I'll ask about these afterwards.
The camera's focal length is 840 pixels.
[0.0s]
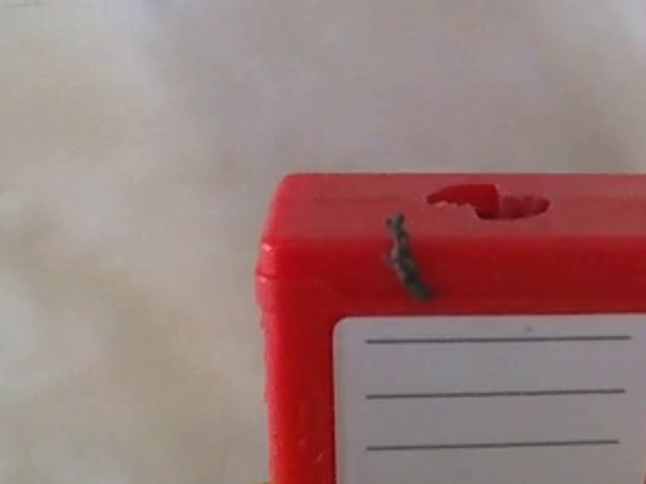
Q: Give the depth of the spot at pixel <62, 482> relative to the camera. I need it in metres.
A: 0.123 meters.
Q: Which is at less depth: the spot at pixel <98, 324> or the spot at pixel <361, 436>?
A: The spot at pixel <361, 436>.
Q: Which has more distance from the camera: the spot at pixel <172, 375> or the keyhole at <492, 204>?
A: The spot at pixel <172, 375>.
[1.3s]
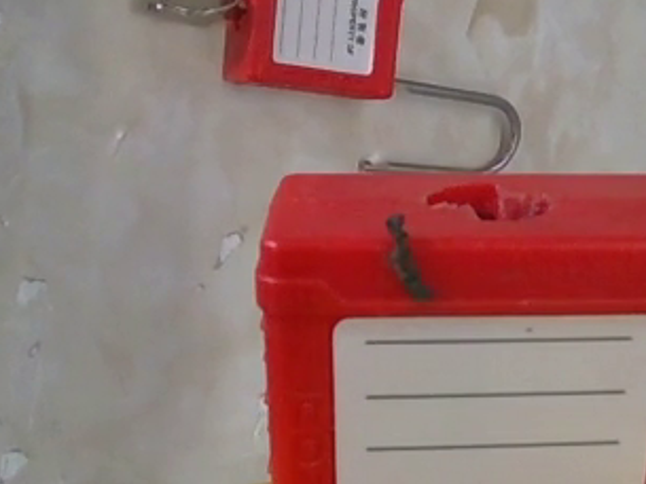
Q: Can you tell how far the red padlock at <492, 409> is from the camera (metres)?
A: 0.067 meters.
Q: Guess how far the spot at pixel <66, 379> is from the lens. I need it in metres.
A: 0.239 meters.
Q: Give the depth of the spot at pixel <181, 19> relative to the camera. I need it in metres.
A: 0.236 meters.
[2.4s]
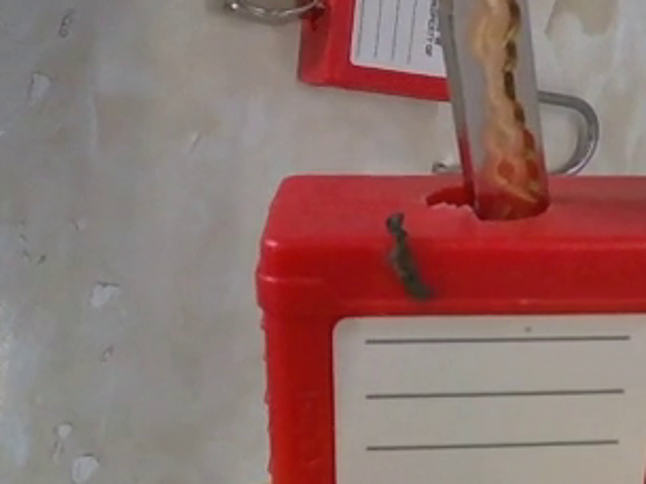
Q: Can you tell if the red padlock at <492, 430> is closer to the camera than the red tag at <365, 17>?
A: Yes.
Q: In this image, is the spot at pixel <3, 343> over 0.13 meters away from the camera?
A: Yes.
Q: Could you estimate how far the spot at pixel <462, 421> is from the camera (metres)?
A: 0.068 meters.
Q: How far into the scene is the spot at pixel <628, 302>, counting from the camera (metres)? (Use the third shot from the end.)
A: 0.064 meters.
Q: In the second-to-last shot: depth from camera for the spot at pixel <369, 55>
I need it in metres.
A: 0.237 meters.
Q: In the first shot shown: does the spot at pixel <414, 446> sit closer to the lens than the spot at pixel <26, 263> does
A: Yes.
